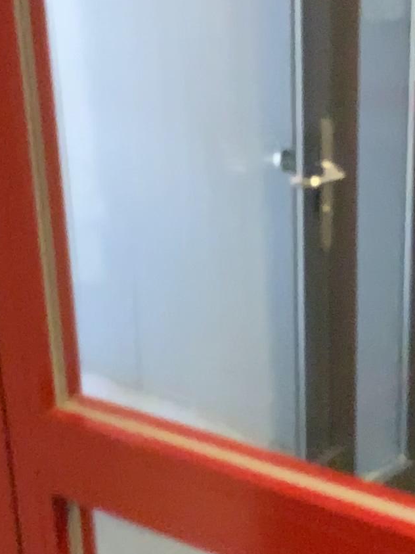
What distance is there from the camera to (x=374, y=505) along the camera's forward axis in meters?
0.88

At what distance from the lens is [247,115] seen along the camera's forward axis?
5.47ft

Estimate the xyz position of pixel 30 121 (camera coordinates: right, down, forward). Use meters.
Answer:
(-0.16, -0.14, 1.02)

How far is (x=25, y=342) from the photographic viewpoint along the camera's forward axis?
1072 millimetres

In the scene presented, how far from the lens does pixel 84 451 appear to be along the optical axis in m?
1.06

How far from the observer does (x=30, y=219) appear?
1.03m

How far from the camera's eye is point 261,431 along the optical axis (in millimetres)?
1874

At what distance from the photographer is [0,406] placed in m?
1.12

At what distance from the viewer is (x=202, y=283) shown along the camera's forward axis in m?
1.62

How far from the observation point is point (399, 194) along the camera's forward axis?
2.82 metres
